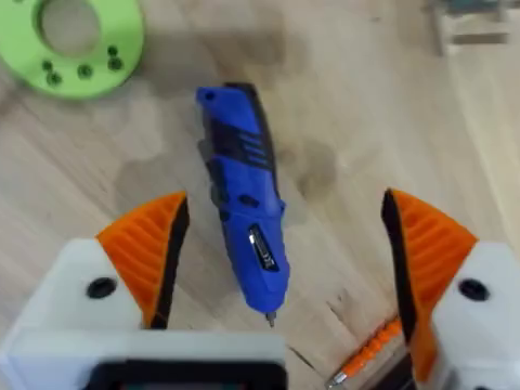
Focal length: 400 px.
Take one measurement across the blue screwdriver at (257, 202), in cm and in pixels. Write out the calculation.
Actual span: about 5.0 cm
Opposite edges: (219, 210), (280, 198)
Span in pixels = sqrt((280 - 219)^2 + (210 - 198)^2) = 62 px
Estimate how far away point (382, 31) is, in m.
0.347
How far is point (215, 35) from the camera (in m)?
0.300
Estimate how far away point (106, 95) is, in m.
0.289
